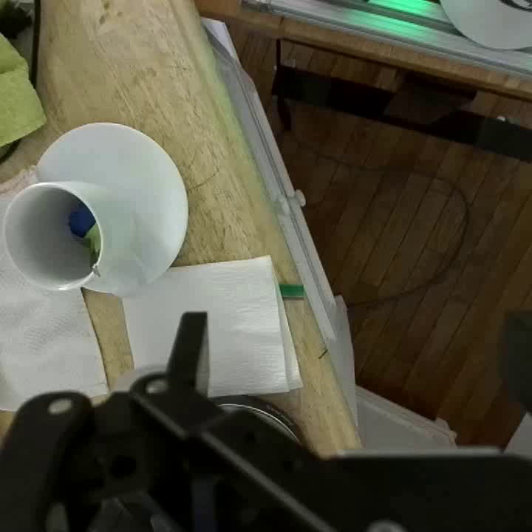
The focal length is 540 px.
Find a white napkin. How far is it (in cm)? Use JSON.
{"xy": [227, 289], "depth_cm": 55.5}
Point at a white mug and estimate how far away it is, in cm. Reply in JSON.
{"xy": [49, 256], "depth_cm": 50.1}
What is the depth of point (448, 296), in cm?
148.7
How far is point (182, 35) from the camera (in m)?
0.53
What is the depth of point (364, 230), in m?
1.50
